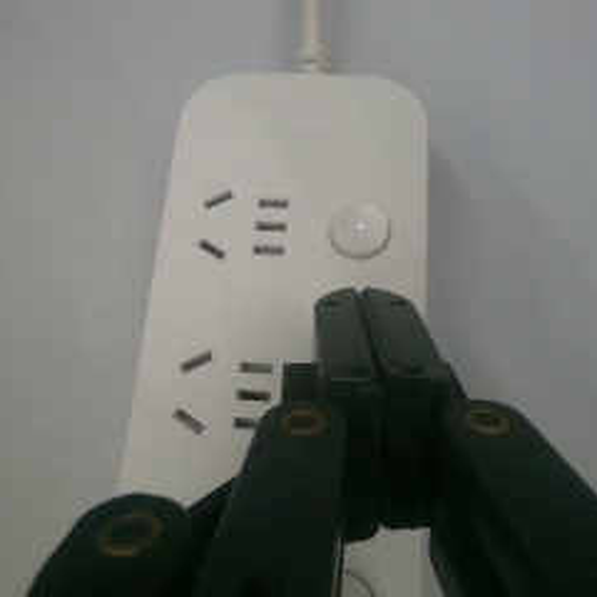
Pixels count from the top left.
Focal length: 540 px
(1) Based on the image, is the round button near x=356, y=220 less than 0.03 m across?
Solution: yes
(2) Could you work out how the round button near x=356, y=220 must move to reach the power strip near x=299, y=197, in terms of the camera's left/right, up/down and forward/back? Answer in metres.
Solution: 0.014 m left, then 0.006 m up, then 0.004 m forward
